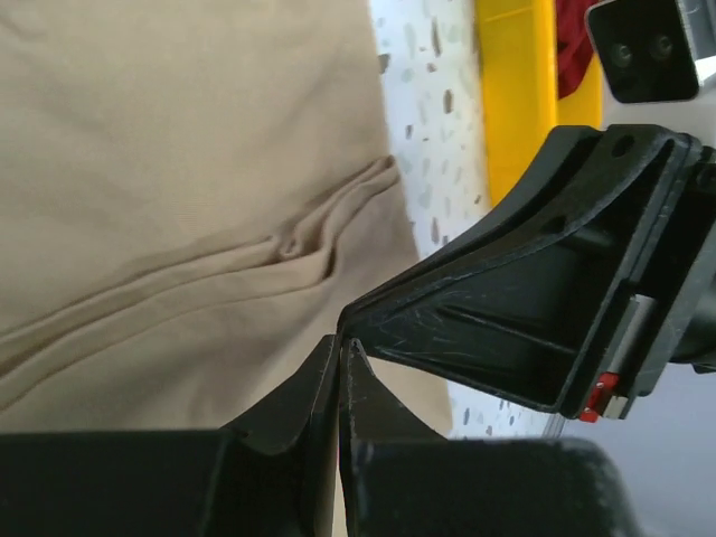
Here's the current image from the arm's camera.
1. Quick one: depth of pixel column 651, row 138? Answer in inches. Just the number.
5.1
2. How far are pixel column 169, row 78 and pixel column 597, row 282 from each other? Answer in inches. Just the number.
6.5
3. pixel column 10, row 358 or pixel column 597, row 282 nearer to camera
pixel column 10, row 358
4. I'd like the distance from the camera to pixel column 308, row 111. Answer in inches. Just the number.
8.4
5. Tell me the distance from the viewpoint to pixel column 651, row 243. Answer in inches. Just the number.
5.3
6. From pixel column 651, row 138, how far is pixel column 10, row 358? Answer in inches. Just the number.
7.7
